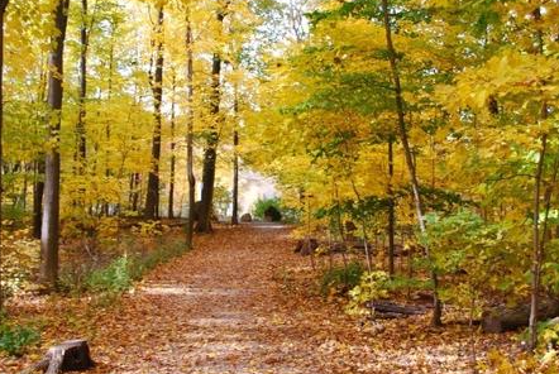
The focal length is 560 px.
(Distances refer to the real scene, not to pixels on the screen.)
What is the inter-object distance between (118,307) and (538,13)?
8.58 m

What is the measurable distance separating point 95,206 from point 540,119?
50.8 ft

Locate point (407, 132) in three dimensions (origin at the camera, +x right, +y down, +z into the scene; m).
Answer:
(2.10, -0.89, 9.23)

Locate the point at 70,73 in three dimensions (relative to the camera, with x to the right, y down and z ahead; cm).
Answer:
(-866, -467, 2360)

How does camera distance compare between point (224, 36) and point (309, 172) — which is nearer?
point (309, 172)

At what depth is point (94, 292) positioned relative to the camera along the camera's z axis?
11.8 metres

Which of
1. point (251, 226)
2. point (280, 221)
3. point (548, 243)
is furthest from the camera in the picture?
point (280, 221)

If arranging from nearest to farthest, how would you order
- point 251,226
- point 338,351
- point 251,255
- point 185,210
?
point 338,351 < point 251,255 < point 251,226 < point 185,210

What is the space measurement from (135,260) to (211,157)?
816cm

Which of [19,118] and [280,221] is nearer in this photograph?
[19,118]

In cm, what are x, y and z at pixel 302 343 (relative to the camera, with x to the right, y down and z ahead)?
(34, 230, 818)

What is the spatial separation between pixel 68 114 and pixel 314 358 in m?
9.93

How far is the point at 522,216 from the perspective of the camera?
5.92 meters

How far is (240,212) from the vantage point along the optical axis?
2213 inches

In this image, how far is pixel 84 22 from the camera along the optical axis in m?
12.4

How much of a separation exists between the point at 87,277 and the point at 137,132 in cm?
688

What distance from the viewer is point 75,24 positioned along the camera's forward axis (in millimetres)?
14592

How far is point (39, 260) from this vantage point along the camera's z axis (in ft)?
41.4

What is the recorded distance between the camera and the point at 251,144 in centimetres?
1810

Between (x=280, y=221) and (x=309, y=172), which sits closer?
(x=309, y=172)

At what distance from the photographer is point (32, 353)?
7.66 m

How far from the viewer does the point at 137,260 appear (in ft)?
50.8

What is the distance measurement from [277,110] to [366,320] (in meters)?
3.87
